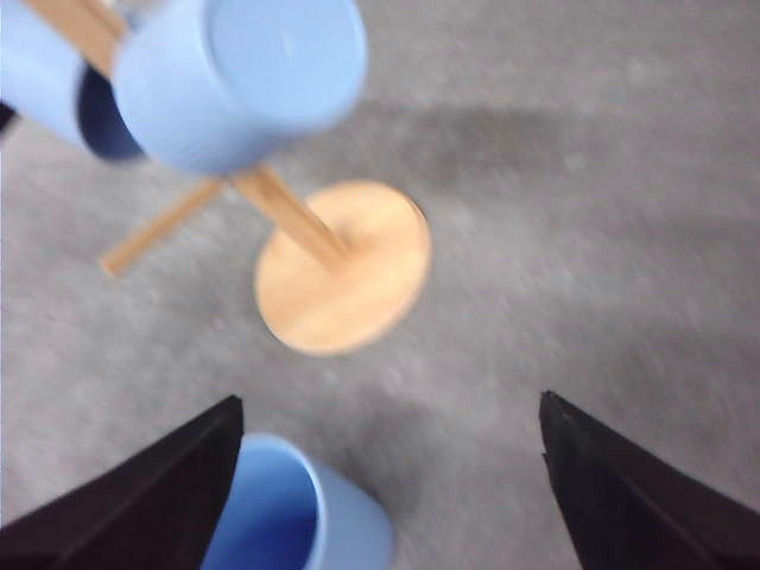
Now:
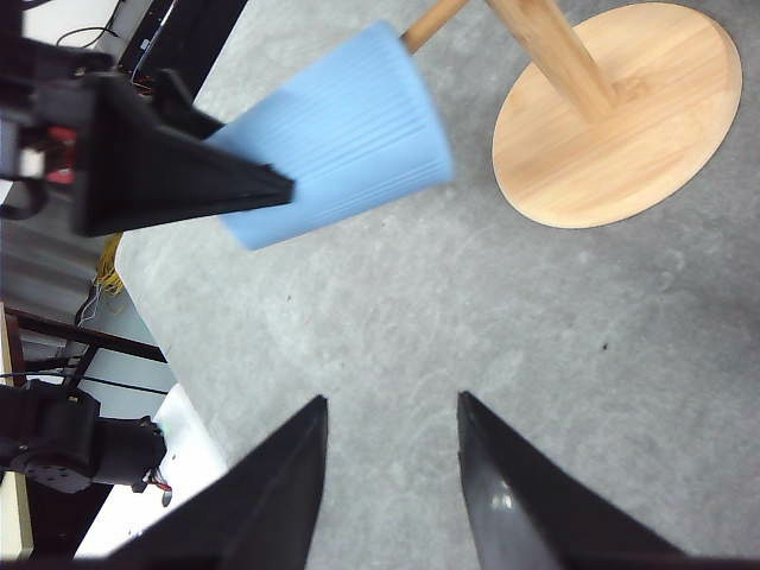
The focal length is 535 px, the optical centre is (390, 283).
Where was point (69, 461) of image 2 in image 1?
out of view
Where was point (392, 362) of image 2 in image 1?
hidden
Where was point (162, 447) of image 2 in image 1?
out of view
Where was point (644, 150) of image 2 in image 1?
[369, 294]
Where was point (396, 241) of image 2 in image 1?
[166, 369]
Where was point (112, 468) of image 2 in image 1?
out of view
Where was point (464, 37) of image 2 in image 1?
[232, 185]
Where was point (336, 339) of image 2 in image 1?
hidden
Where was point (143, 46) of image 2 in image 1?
out of view
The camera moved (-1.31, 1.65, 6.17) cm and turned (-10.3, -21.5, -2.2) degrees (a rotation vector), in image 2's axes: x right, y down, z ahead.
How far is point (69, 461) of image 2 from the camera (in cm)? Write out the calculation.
Same point in image 1: out of view, so can't triangulate
Depth ≈ 47.4 cm
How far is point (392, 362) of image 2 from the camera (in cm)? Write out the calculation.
Same point in image 1: hidden, so can't triangulate
Depth ≈ 39.1 cm
